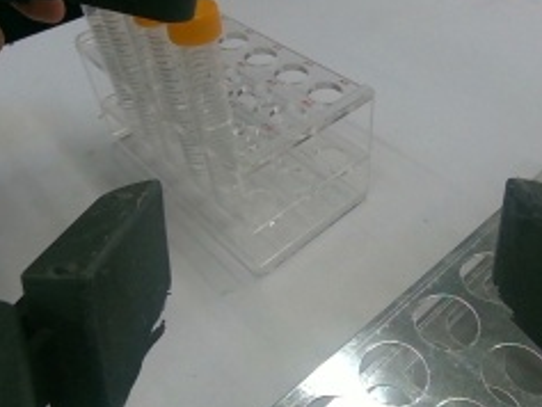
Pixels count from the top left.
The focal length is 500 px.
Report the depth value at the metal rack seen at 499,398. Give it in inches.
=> About 5.0 in
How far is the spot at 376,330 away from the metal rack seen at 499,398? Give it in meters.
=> About 0.037 m
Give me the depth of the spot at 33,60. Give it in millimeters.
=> About 422 mm
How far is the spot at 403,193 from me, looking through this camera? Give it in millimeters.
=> About 282 mm
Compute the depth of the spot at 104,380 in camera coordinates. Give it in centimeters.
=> About 7.3 cm
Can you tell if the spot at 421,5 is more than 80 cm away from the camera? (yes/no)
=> No
